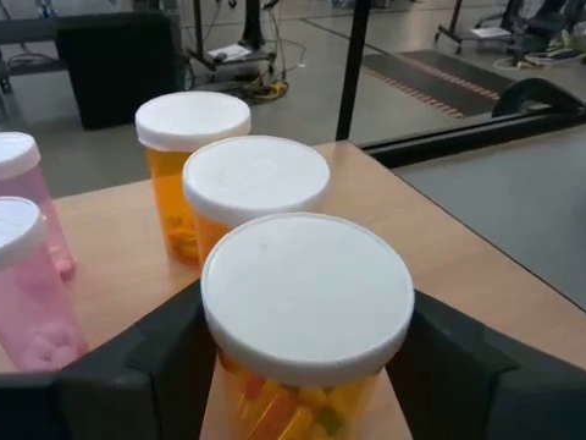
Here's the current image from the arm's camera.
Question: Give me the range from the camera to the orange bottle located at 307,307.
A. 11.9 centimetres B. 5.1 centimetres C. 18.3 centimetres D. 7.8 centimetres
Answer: D. 7.8 centimetres

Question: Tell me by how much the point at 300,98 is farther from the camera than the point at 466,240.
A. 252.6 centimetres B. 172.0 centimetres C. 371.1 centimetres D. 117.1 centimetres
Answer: A. 252.6 centimetres

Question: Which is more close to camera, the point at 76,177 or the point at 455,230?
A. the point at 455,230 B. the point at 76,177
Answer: A. the point at 455,230

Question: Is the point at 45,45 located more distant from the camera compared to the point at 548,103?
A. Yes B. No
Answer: A. Yes

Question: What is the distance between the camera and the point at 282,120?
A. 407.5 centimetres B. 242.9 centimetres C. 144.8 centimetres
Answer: B. 242.9 centimetres

